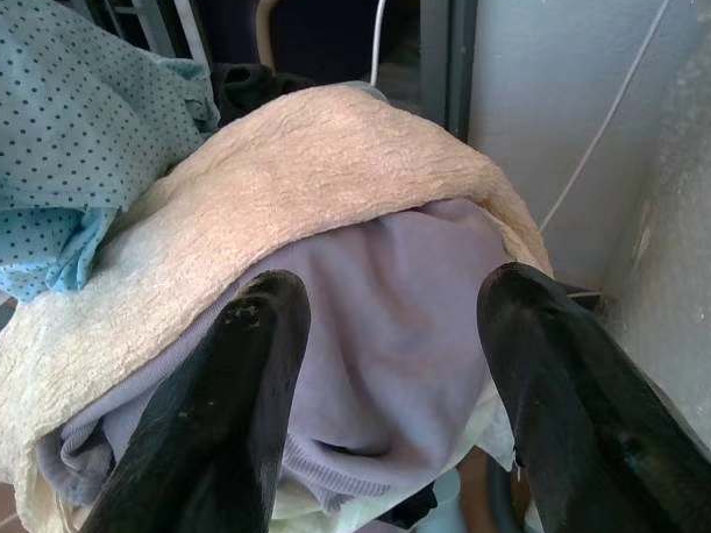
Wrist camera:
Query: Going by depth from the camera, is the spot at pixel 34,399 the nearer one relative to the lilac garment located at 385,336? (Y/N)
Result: N
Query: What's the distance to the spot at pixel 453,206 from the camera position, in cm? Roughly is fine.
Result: Roughly 22 cm
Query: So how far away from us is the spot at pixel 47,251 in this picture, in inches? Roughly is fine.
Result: Roughly 9 in
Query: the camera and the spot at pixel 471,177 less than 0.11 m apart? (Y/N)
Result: N
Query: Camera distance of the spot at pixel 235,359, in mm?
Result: Roughly 67 mm
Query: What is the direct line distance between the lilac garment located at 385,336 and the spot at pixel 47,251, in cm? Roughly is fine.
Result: Roughly 16 cm
